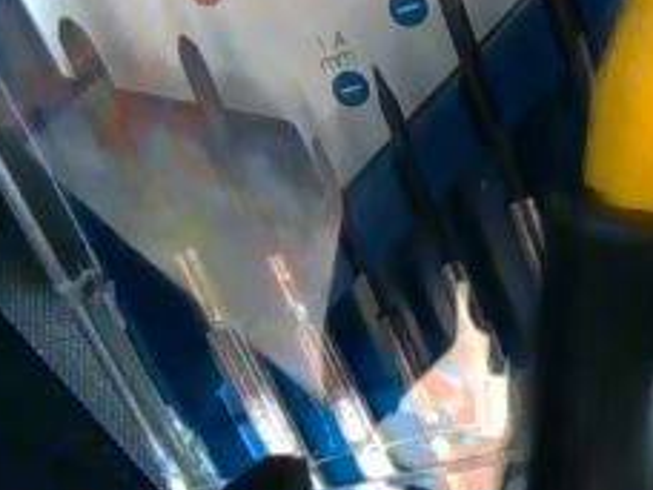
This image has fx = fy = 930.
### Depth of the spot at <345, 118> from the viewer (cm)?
10.8 cm.

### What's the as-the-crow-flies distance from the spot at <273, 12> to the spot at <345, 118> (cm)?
1.4 cm.

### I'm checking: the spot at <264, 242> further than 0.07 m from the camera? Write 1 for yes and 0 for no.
1

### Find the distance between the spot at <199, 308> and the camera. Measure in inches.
4.8 in.

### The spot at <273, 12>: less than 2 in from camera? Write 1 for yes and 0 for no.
0

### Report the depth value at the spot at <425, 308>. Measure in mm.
115 mm.

